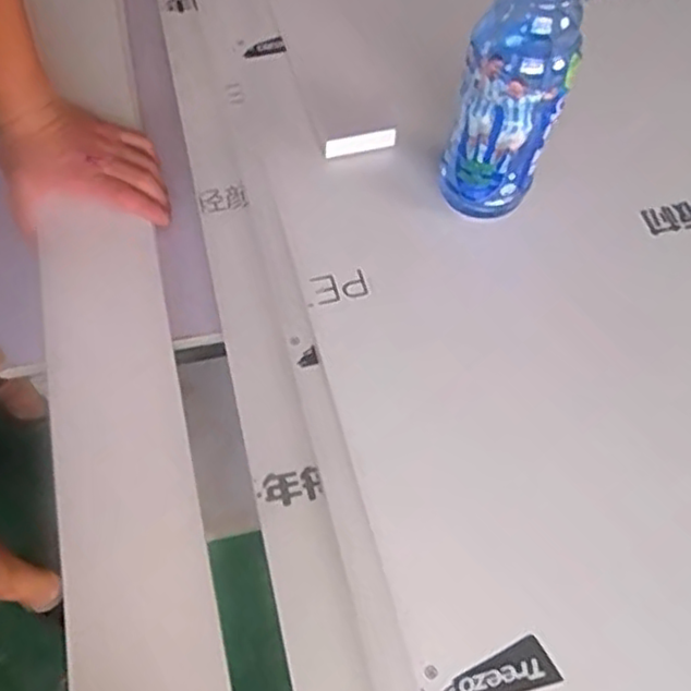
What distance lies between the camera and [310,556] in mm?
504

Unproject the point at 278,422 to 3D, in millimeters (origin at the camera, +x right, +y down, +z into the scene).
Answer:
(-50, 58, 542)

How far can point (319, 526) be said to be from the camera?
0.513 m

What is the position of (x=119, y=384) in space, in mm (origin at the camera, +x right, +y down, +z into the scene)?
(-178, 30, 561)

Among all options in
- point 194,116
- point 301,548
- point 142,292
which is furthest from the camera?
point 194,116

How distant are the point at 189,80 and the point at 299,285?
1.037ft

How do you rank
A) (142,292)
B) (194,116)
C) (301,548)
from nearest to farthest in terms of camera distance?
(301,548)
(142,292)
(194,116)

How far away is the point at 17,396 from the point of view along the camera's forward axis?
1.162 m

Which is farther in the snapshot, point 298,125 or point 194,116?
point 194,116

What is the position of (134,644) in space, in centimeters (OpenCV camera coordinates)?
(-14.2, 20.1, 47.7)

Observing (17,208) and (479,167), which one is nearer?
(479,167)

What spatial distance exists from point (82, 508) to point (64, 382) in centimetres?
10.3

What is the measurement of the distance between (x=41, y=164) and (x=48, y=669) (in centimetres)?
95.7

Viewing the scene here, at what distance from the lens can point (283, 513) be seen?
519 millimetres

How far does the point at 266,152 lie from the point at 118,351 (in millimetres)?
208

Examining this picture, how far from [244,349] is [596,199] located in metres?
0.313

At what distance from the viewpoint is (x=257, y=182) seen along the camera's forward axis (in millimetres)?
618

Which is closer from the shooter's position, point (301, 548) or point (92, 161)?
point (301, 548)

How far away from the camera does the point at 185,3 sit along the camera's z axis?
77.9 cm

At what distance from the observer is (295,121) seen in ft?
2.023

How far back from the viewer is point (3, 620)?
48.78 inches

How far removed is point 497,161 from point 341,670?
14.22 inches

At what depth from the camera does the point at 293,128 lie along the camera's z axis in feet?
2.006
